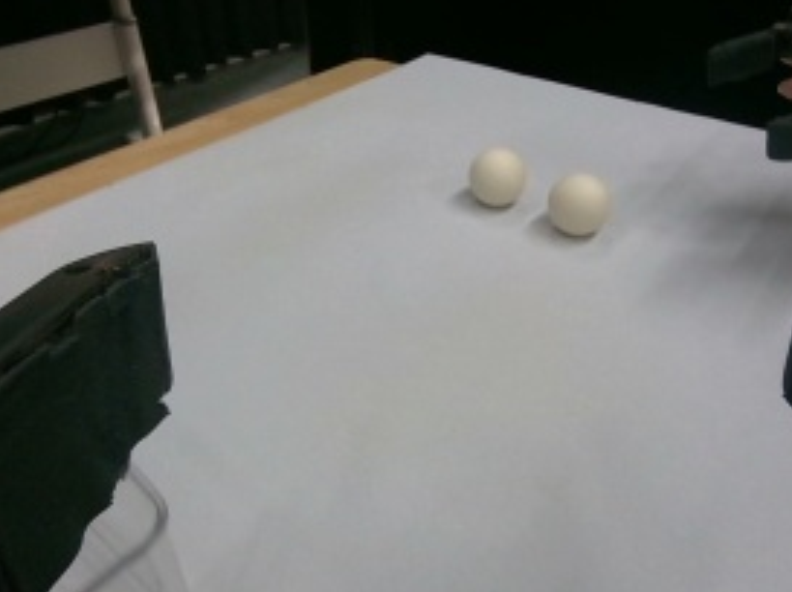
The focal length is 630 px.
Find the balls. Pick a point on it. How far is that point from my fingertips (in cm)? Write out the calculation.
Where the fingertips would meet: at (471, 289), depth ≈ 11.4 cm
Balls: at (497, 175), depth ≈ 42.6 cm
Forward = object depth − fingertip depth = 42.6 − 11.4 = 31.2 cm
Right of the fingertips ≈ 4.4 cm
Down from the fingertips ≈ -5.6 cm
Total distance = √(forward² + right² + down²) = √(31.2² + 4.4² + (-5.6)²) = 32.0 cm
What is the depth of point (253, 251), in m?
0.401
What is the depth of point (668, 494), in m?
0.257
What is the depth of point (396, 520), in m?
0.247
